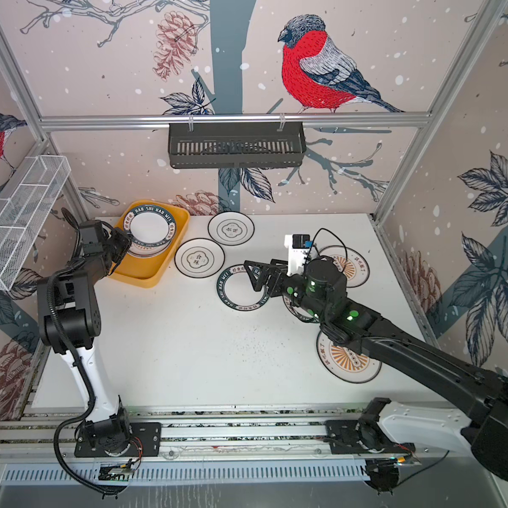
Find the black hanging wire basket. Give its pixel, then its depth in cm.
(283, 144), 95.4 cm
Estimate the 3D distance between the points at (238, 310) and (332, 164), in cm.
61.3
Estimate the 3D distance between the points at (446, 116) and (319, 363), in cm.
81.3
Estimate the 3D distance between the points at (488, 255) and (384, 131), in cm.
48.5
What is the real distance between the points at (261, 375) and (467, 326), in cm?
56.7
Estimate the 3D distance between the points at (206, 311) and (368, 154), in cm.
77.3
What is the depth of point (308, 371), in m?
0.849
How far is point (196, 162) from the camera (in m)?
0.926
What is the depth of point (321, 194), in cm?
120.0
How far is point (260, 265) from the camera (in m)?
0.661
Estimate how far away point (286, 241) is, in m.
0.671
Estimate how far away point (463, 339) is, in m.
0.839
